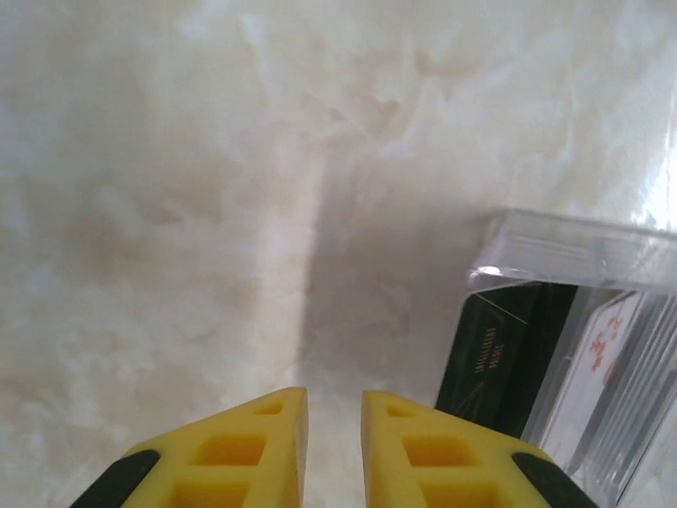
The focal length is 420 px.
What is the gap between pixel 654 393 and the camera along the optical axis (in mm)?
128

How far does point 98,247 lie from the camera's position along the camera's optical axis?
0.632 ft

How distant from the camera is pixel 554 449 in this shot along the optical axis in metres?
0.130

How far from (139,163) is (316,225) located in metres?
0.080

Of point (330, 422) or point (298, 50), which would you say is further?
point (330, 422)

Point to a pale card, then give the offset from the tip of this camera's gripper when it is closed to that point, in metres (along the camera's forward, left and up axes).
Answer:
(604,360), offset (0.031, -0.082, 0.003)

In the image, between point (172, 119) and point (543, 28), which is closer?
point (543, 28)

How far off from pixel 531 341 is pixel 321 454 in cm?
13.9

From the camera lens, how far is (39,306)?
0.694ft

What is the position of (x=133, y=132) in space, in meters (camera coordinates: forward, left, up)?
(0.170, 0.081, 0.051)

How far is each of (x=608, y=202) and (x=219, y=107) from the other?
0.150 metres

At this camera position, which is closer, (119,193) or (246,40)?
(246,40)

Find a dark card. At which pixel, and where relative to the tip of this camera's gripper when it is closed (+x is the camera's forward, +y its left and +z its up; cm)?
(497, 350), offset (2.4, -4.6, 0.8)

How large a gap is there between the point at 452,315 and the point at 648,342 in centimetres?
6.7

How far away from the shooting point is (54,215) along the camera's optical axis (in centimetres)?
19.1

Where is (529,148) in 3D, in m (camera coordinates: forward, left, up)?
(0.148, -0.071, 0.039)

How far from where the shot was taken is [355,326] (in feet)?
0.607

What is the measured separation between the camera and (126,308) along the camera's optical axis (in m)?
0.203

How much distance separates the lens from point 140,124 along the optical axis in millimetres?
169
